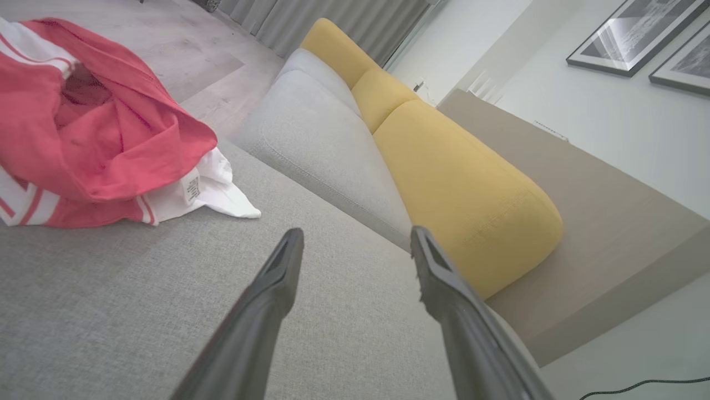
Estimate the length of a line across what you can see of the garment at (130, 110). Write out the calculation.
Real size ≈ 13.3 cm
Endpoints: (130, 51), (130, 219)
Apparent size = 219 − 51 = 168 px
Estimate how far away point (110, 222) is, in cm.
20.3
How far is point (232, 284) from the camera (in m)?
0.242
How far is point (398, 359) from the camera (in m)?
0.314
